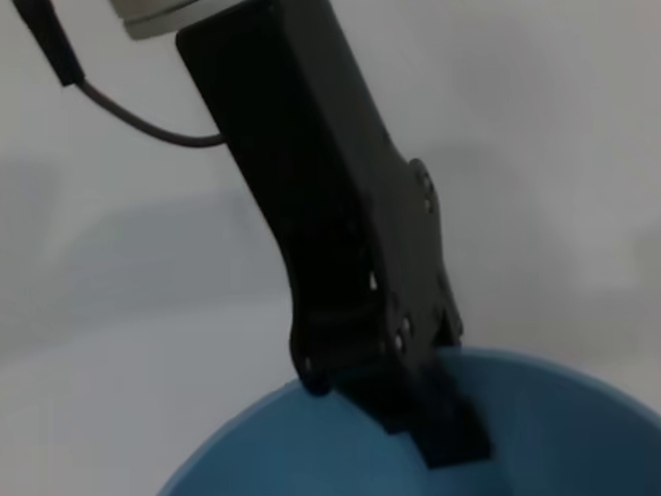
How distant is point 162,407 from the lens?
40.8cm

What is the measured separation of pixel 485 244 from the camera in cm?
43.8

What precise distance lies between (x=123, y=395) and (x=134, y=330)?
1.28 inches

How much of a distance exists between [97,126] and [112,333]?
0.130 meters

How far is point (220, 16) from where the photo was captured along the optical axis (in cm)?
22.9

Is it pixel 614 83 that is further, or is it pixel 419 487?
pixel 614 83

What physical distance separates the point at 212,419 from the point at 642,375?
0.173m

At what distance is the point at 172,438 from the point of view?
39.7 centimetres

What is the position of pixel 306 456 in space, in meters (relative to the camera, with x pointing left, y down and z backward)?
(0.008, 0.071, -0.337)

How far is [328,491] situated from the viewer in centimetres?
34.2

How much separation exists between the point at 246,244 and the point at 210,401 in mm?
83

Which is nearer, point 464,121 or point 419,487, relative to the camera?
point 419,487

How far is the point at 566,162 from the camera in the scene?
0.467 m

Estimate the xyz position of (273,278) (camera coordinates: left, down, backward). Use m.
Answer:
(0.026, 0.014, -0.447)

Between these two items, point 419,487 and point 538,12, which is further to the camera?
point 538,12

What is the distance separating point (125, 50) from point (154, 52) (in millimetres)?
17

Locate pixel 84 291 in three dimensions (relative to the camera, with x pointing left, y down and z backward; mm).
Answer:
(113, 20, -447)

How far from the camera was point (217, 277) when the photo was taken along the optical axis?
1.471 ft

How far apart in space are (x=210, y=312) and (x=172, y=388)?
0.133 feet

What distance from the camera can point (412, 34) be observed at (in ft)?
1.728

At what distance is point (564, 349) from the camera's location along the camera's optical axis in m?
0.408
